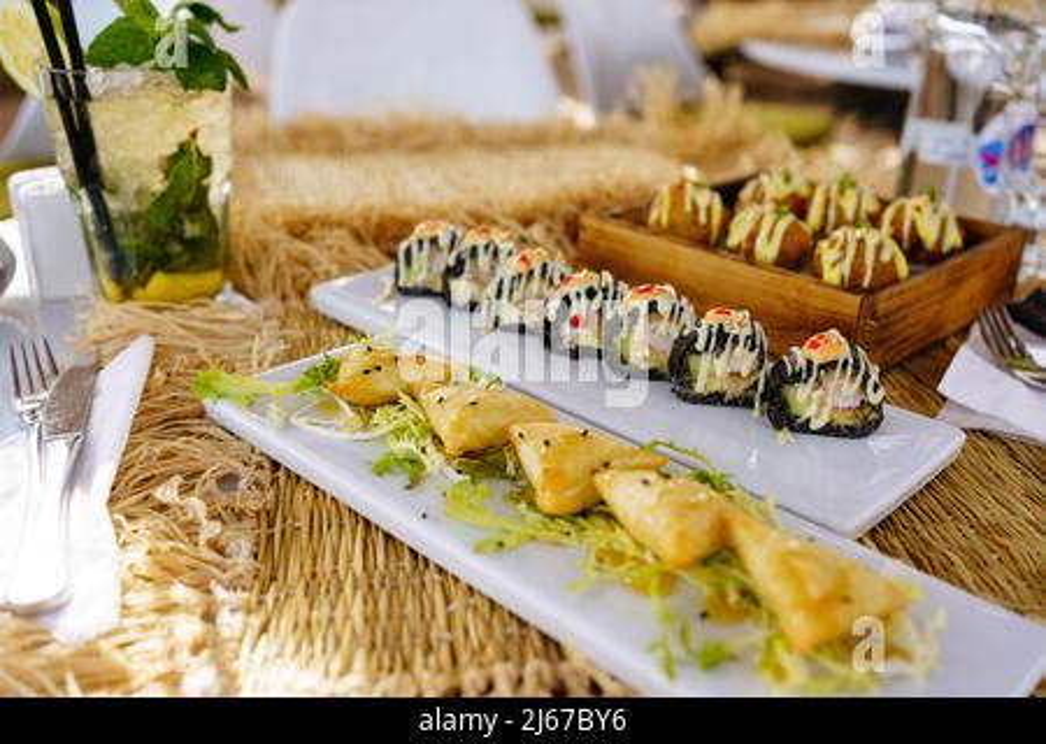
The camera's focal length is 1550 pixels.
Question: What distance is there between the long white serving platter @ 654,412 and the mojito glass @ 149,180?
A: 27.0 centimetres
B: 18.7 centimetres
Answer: A

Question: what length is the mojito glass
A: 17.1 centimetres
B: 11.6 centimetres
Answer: B

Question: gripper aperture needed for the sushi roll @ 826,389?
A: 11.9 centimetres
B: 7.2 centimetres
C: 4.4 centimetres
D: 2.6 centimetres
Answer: C

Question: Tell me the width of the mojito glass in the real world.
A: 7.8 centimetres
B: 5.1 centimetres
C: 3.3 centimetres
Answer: A

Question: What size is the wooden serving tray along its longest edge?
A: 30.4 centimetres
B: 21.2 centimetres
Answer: B

